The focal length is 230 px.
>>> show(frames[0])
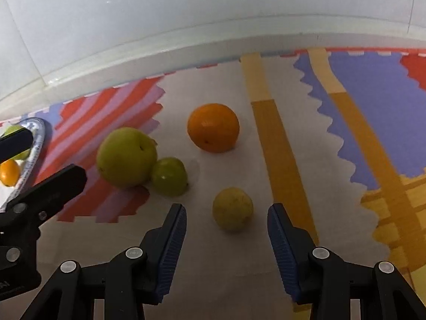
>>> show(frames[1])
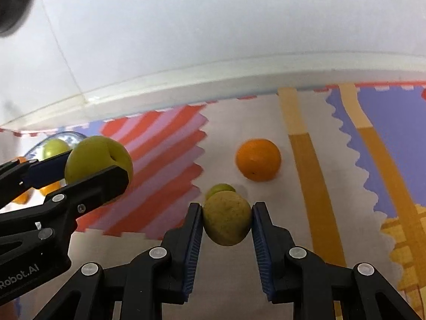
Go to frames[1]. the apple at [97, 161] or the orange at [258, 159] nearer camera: The apple
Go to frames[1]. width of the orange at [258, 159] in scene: 4.3 cm
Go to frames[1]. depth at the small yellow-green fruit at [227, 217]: 10.9 cm
